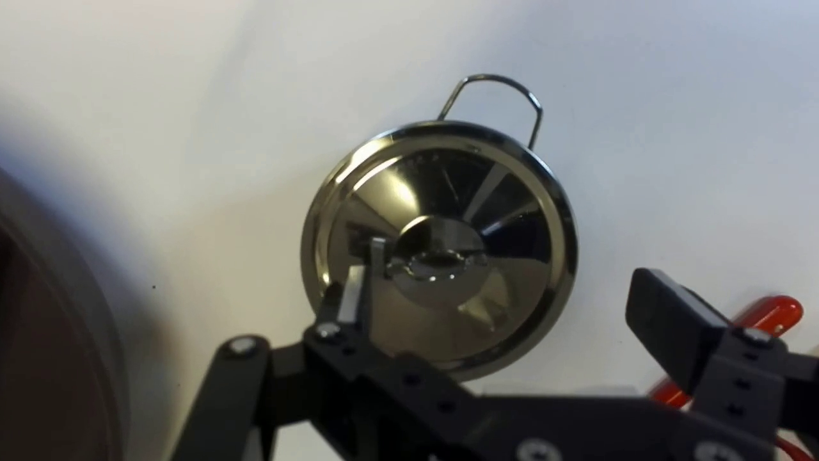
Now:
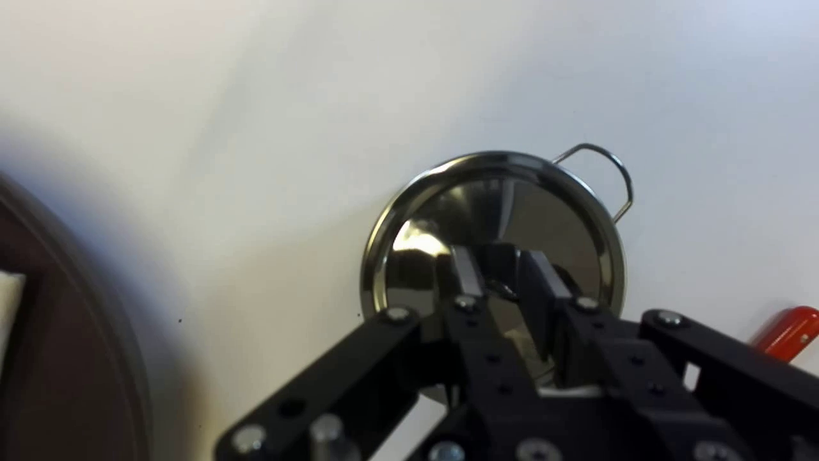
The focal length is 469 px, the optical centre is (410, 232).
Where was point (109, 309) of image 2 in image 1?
[72, 281]
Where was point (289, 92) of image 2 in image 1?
[256, 52]
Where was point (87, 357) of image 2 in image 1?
[64, 316]
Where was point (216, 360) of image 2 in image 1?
[191, 324]
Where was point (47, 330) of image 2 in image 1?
[22, 289]
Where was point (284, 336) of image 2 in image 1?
[257, 303]
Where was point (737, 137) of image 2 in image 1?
[739, 116]
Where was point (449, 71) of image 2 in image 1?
[430, 33]
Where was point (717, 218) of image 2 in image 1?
[707, 201]
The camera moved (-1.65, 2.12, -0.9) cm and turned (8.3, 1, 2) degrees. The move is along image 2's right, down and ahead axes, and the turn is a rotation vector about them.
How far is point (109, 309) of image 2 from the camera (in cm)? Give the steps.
Match in image 1: (72, 281)
Lens distortion: small
Corrected for the turn = (72, 281) rotated by (-8.3, -1, -2) degrees = (53, 365)
Parallax in x = 53 − 109 = -56 px
Pixels from centre = 53 − 410 = -357 px
Depth = (focal length × move right − pixels from centre × move ahead) / parallax = (469 × (-1.65) − (-357) × (-0.9)) / (-56) = (-773.85 − 321.3) / (-56) = -1095.15 / (-56) = 19.6 cm
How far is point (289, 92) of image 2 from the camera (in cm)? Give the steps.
Match in image 1: (256, 52)
Lens distortion: small
Corrected for the turn = (256, 52) rotated by (-8.3, -1, -2) degrees = (249, 131)
Parallax in x = 249 − 289 = -40 px
Pixels from centre = 249 − 410 = -161 px
Depth = (focal length × move right − pixels from centre × move ahead) / parallax = (469 × (-1.65) − (-161) × (-0.9)) / (-40) = (-773.85 − 144.9) / (-40) = -918.75 / (-40) = 23.0 cm
